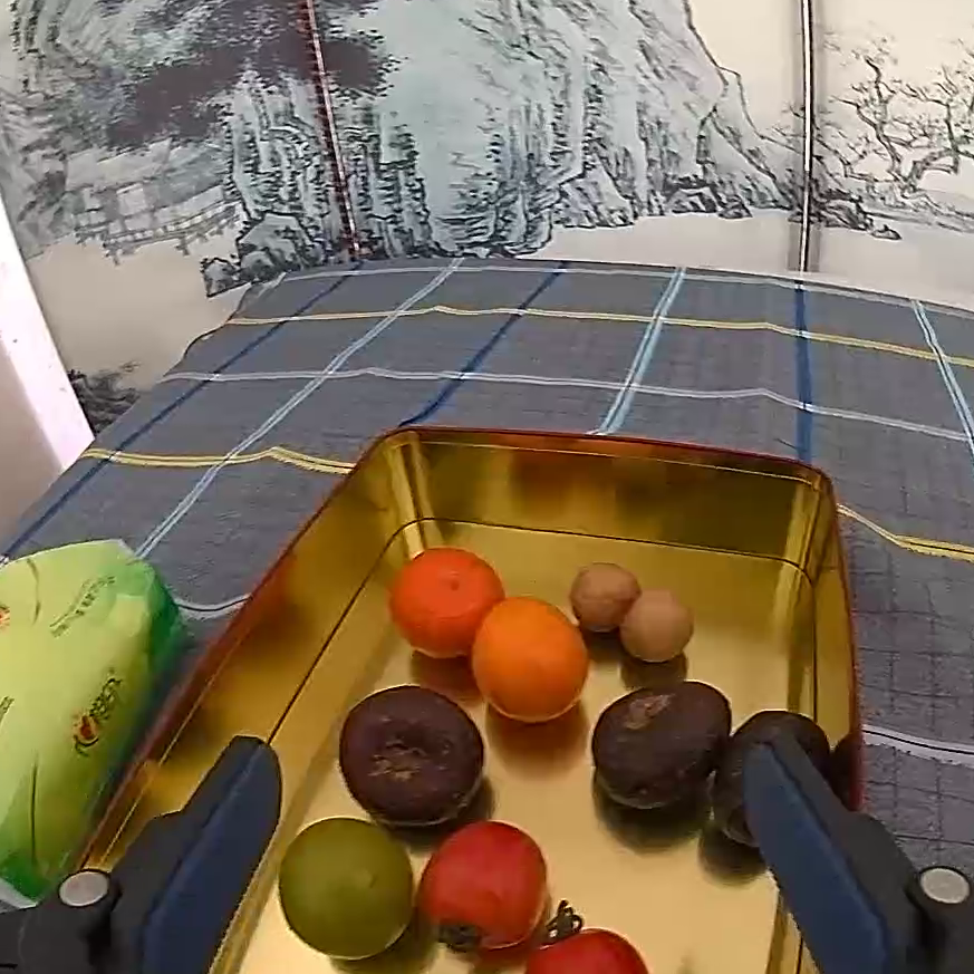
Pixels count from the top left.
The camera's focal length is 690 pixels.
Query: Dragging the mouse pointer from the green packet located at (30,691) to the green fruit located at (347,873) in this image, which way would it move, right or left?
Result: right
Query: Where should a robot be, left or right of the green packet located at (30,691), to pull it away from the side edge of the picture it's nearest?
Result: right
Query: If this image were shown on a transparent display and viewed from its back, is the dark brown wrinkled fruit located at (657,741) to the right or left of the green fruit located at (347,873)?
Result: left
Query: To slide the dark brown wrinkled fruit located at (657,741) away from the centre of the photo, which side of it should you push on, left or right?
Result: left
